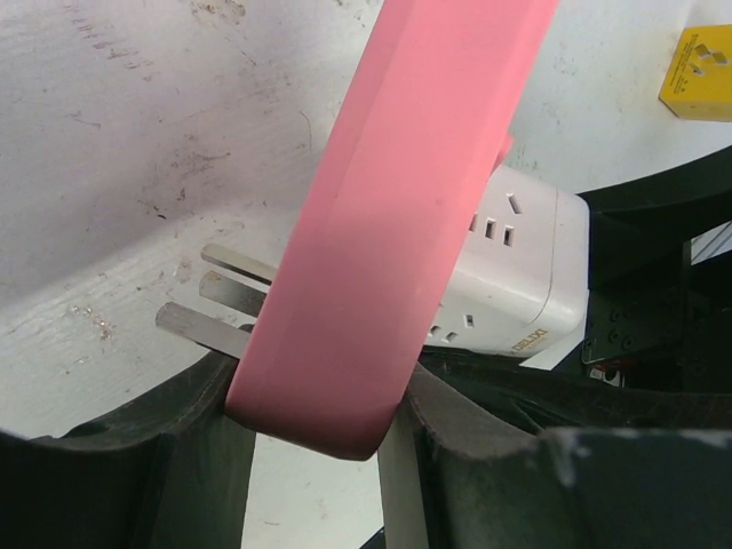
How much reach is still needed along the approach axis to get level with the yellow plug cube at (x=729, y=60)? Close to 0.298 m.
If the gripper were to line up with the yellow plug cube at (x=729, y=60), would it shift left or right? The yellow plug cube at (x=729, y=60)? right.
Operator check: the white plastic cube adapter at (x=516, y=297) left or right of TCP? I'm going with right.
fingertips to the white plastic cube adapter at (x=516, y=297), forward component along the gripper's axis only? 0.008 m along the approach axis.
